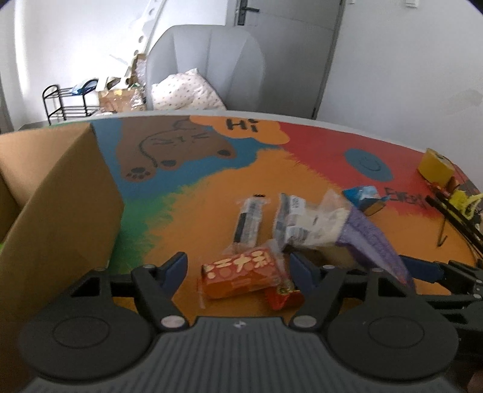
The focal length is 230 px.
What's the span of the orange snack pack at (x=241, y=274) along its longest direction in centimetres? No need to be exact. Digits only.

5

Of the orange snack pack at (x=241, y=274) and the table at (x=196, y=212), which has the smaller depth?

orange snack pack

